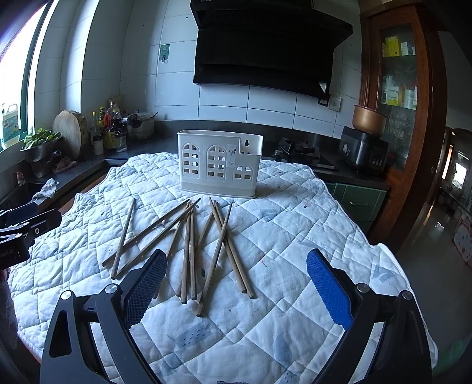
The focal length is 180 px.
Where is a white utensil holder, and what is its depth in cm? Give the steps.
Pixel: (218, 163)
Endpoints: (179, 159), (258, 167)
Size in pixels = √((258 − 179)² + (167 − 159)²) = 79 px
Real size ≈ 18.5 cm
Depth = focal length × real size ÷ size in pixels = 180 × 18.5 ÷ 79 = 42.2 cm
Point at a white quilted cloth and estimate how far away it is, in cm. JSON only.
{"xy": [280, 336], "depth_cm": 15.9}
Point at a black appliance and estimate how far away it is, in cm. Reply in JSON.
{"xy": [362, 151], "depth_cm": 76.4}
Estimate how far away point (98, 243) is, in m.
0.250
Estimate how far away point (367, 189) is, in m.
0.768
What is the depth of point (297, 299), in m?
0.206
